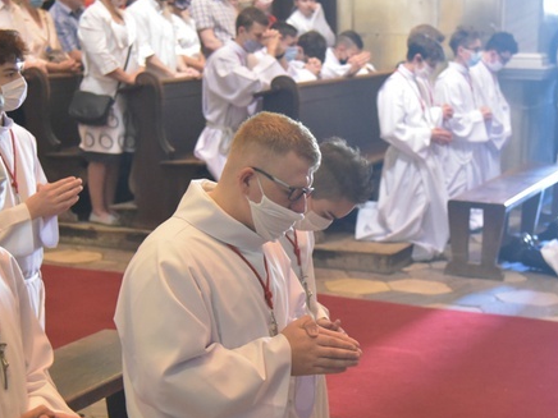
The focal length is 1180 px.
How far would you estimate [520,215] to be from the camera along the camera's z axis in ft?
32.8

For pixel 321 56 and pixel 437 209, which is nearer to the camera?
pixel 437 209

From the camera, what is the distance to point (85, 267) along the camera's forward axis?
25.8 ft

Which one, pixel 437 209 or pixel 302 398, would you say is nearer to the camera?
pixel 302 398

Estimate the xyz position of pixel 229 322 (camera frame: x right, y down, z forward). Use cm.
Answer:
(-12, 27, 276)

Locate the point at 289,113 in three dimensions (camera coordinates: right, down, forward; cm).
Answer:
(8, -67, 821)

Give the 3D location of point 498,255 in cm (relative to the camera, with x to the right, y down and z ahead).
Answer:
(149, 31, 800)

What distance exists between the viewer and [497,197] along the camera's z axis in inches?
315

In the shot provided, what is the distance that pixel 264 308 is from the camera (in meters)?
2.86

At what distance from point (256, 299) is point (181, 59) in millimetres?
7369

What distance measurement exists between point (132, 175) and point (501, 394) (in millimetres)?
4071

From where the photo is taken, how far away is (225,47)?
8.37m

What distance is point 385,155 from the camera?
8975 millimetres

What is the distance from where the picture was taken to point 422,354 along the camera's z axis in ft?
19.8

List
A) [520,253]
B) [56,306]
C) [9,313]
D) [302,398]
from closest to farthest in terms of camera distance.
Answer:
[9,313], [302,398], [56,306], [520,253]

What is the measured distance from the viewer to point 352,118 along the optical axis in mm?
9571

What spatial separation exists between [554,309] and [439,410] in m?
2.09

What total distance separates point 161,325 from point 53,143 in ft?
21.2

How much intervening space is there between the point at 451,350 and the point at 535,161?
15.7ft

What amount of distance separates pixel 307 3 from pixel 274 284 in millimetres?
9019

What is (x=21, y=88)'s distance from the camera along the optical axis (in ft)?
13.6

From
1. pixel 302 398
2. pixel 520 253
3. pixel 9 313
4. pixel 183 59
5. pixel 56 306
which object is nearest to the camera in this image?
pixel 9 313
